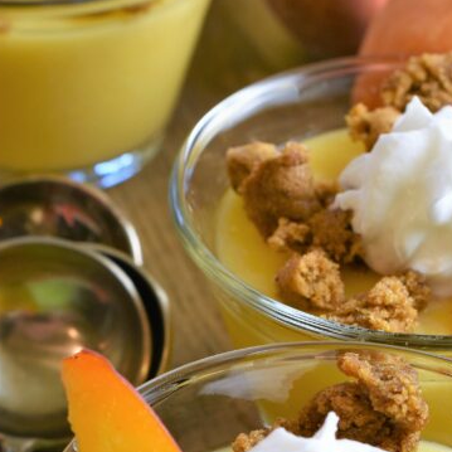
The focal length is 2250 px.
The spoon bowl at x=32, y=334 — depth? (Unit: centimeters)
I'd say 43.5cm.
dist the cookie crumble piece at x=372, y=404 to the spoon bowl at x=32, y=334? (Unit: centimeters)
roughly 10.6cm
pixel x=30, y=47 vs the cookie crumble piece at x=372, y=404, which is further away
That would be pixel x=30, y=47.
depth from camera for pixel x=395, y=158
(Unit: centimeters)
Maybe 39.3cm.
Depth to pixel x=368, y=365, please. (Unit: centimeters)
Close to 35.5cm.
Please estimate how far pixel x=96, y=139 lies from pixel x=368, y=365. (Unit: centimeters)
Around 15.7cm.
